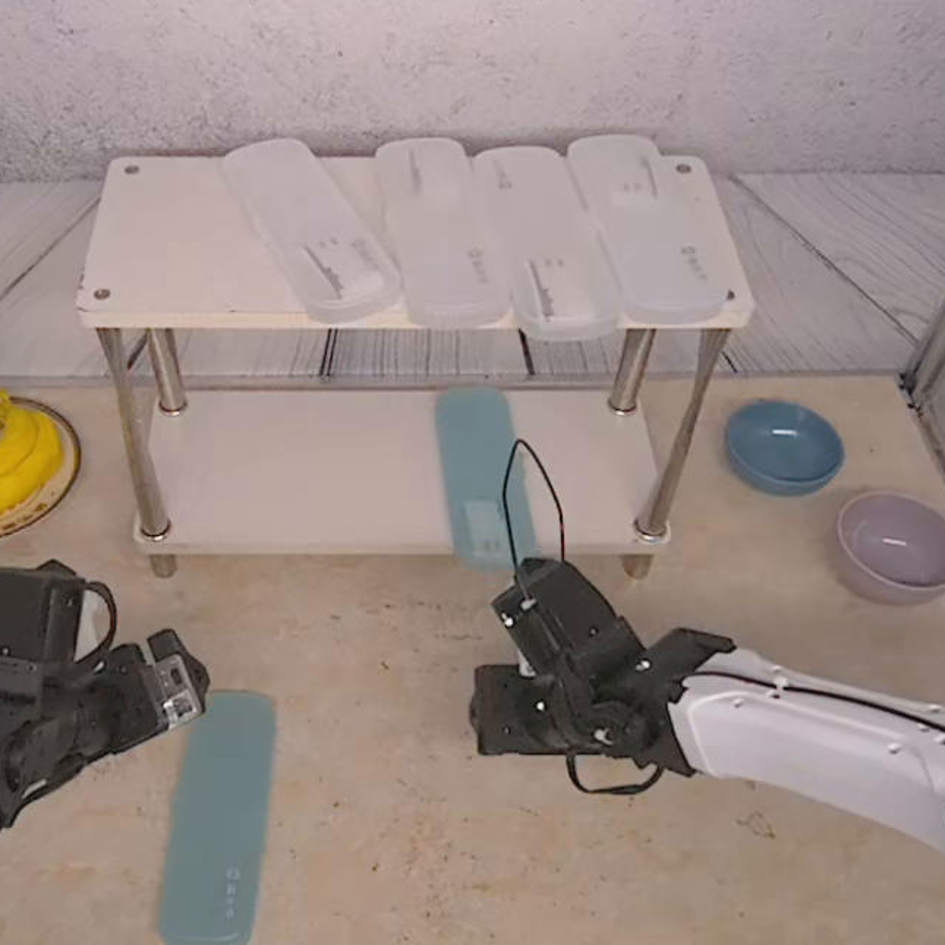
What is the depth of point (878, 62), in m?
0.99
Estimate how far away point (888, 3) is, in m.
0.95
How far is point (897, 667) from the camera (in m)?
1.00
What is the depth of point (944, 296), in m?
1.18
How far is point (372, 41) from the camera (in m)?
0.98
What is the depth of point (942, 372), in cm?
123.2
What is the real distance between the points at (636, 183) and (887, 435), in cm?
51.3
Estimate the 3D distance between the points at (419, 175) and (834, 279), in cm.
54.6
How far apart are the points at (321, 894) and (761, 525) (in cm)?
57.0
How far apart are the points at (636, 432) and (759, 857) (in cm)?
41.5
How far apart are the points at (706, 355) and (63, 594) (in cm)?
50.6
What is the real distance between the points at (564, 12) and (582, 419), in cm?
39.0
